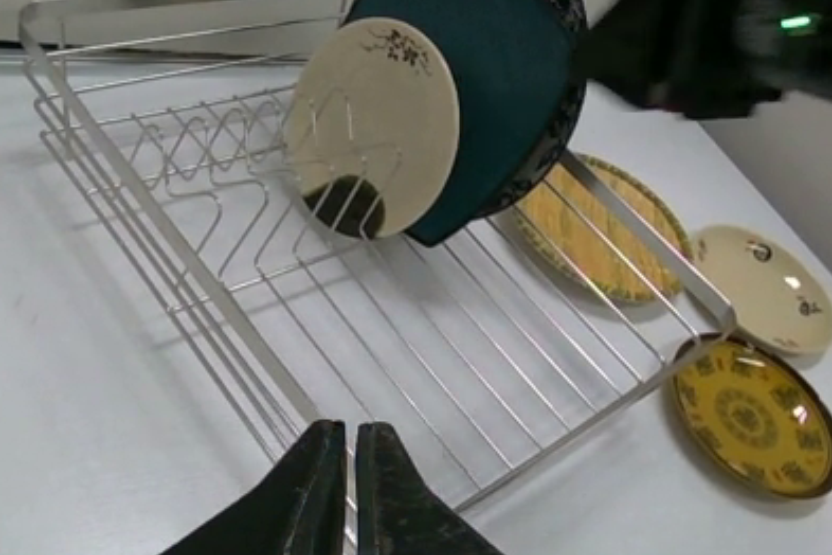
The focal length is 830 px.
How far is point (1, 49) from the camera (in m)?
0.619
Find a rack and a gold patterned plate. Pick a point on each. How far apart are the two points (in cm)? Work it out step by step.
Rack: pixel (456, 342), depth ≈ 59.0 cm
Gold patterned plate: pixel (748, 407), depth ≈ 64.7 cm
Gap in the image plane ≈ 24.0 cm
Depth gap = 64.7 - 59.0 = 5.7 cm
Distance = √(gap in the image plane² + depth gap²) = √(24.0² + 5.7²) = 24.7 cm
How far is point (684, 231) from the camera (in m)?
0.735
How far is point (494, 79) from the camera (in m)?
0.544
